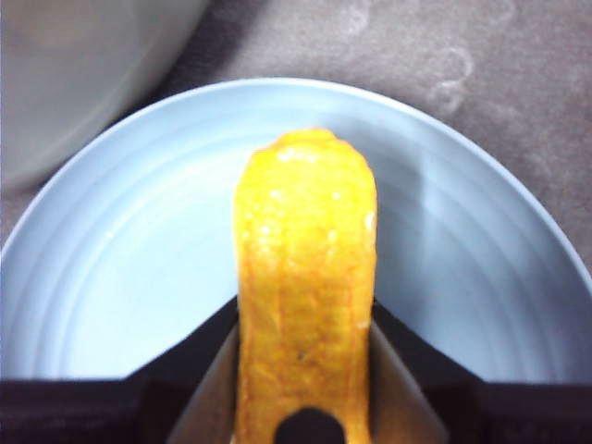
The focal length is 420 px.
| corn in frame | Yes. |
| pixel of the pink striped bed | Pink striped bed not visible. |
